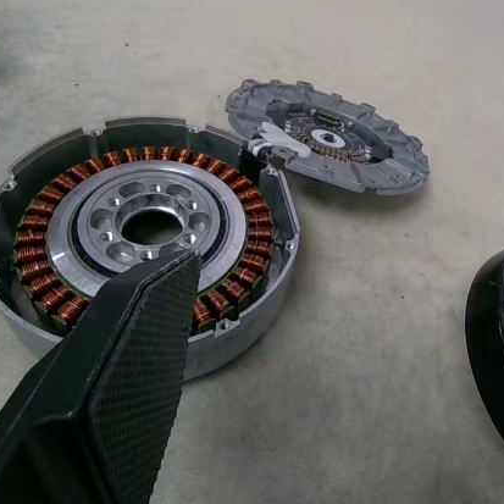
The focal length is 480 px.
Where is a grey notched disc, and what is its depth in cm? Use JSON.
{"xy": [358, 150], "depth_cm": 20.5}
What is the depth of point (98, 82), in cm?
22.7
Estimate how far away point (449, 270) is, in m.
0.190
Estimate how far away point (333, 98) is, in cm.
23.7
